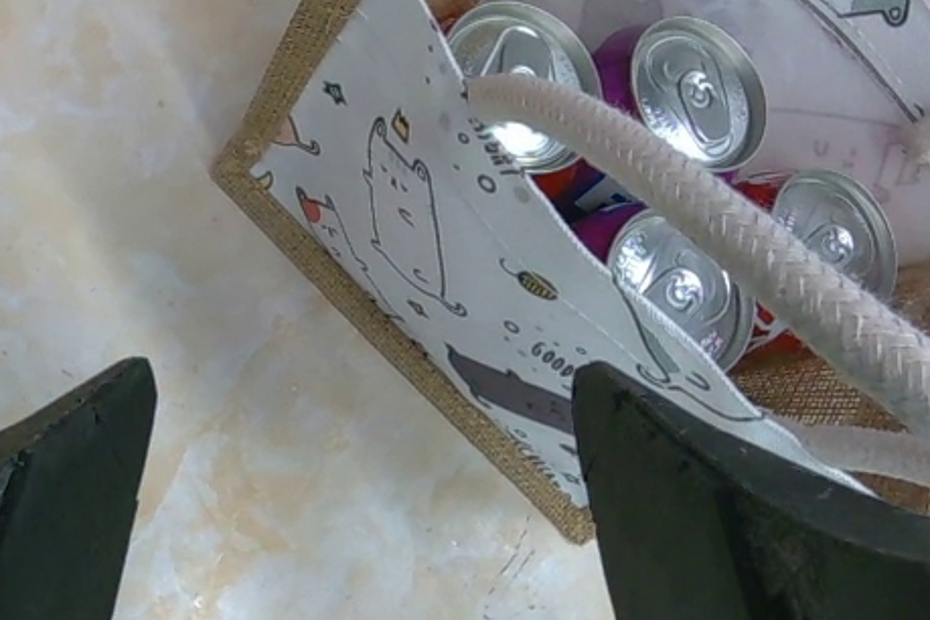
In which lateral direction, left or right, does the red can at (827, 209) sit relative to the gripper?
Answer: right
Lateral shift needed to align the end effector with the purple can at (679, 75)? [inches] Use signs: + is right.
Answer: 4.0
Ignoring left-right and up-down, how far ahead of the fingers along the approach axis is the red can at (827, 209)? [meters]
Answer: 0.105
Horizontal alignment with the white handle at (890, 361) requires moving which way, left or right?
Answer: right
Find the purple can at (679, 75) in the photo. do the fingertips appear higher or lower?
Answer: lower
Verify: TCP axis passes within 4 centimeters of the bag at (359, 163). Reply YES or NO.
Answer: YES
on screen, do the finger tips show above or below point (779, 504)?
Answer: above
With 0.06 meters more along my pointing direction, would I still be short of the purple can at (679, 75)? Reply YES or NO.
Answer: YES
